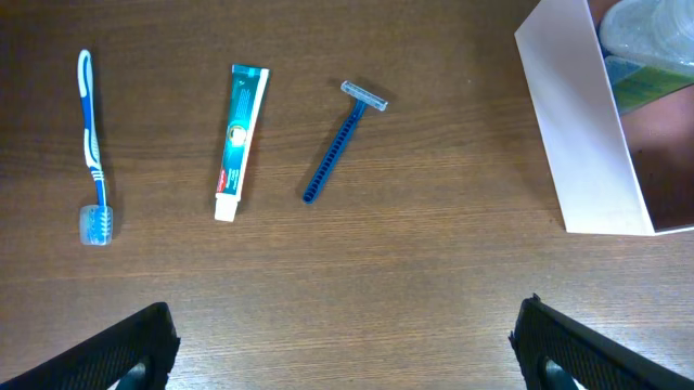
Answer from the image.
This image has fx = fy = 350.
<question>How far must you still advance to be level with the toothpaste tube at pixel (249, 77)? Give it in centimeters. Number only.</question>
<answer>27.1</answer>
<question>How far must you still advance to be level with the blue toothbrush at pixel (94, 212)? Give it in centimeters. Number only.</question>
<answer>20.6</answer>
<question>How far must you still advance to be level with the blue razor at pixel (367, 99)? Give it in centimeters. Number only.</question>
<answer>25.1</answer>
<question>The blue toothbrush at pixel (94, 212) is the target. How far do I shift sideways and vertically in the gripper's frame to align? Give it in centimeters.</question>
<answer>22.9 to the left, 8.1 down</answer>
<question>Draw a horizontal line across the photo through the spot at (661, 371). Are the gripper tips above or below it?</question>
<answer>above</answer>
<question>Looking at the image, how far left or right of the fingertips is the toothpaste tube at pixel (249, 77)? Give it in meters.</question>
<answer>0.090 to the left</answer>
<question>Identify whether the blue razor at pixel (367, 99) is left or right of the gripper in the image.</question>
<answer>right</answer>
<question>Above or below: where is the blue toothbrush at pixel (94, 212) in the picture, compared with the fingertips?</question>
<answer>above</answer>
